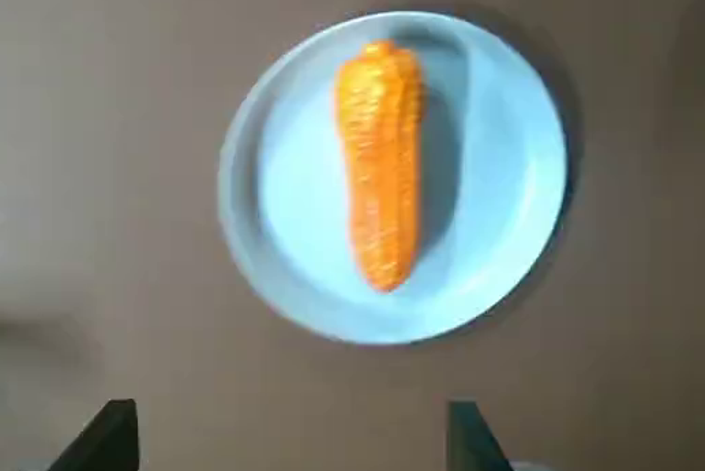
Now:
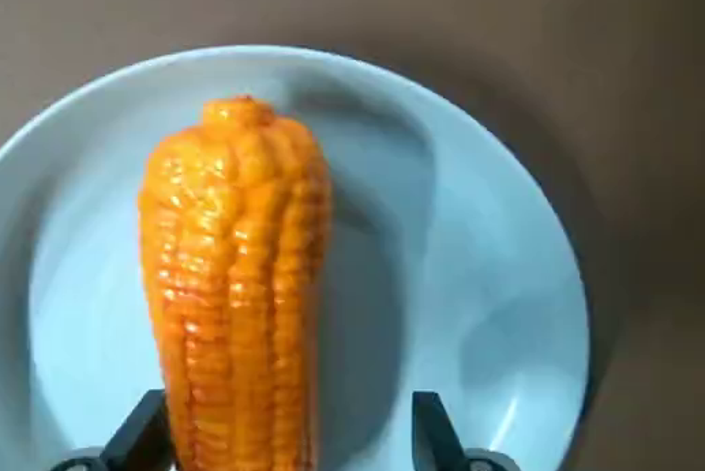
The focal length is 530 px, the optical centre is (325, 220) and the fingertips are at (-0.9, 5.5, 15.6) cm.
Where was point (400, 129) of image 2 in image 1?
[452, 46]
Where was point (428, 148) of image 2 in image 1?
[468, 54]
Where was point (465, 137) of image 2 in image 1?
[488, 45]
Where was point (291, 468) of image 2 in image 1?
[410, 225]
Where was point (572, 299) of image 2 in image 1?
[552, 125]
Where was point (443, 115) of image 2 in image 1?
[476, 35]
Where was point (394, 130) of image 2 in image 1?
[449, 47]
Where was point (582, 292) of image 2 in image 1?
[559, 122]
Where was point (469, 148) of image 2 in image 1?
[491, 51]
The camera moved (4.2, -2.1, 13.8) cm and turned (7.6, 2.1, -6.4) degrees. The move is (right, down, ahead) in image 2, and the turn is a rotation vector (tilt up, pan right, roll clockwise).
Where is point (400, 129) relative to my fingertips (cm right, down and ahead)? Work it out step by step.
Same point in image 1: (452, 46)
Lens distortion: small
Corrected for the turn = (452, 46) rotated by (-7.6, -2.1, 6.4) degrees = (442, 135)
Shift in x = 442 − 400 = 42 px
Pixels from centre = 442 − 325 = 117 px
Depth = (focal length × move right − pixels from centre × move ahead) ÷ shift = (530 × 4.2 − 117 × 13.8) ÷ 42 = (2226 − 1614.6) ÷ 42 = 611.4 ÷ 42 = 14.6 cm
Right of the camera = (x − centre x) × depth ÷ focal length = (400 − 325) × 14.6 ÷ 530 = 2.1 cm
Down from the camera = (y − centre y) × depth ÷ focal length = (129 − 220) × 14.6 ÷ 530 = -2.5 cm
From the fingertips = (right, down, depth) − fingertips = (2.1, -2.5, 14.6) − (-0.9, 5.5, 15.6) = (3.0, -8.0, -1.0) cm
Between the fingers? no
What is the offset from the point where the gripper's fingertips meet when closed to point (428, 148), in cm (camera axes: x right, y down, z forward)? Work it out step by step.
Same point in image 1: (468, 54)
Lens distortion: small
Corrected for the turn = (468, 54) rotated by (-7.6, -2.1, 6.4) degrees = (457, 145)
Shift in x = 457 − 428 = 29 px
Pixels from centre = 457 − 325 = 132 px
Depth = (focal length × move right − pixels from centre × move ahead) ÷ shift = (530 × 4.2 − 132 × 13.8) ÷ 29 = (2226 − 1821.6) ÷ 29 = 404.4 ÷ 29 = 13.9 cm
Right of the camera = (x − centre x) × depth ÷ focal length = (428 − 325) × 13.9 ÷ 530 = 2.7 cm
Down from the camera = (y − centre y) × depth ÷ focal length = (148 − 220) × 13.9 ÷ 530 = -1.9 cm
From the fingertips = (right, down, depth) − fingertips = (2.7, -1.9, 13.9) − (-0.9, 5.5, 15.6) = (3.6, -7.4, -1.7) cm
Between the fingers? no
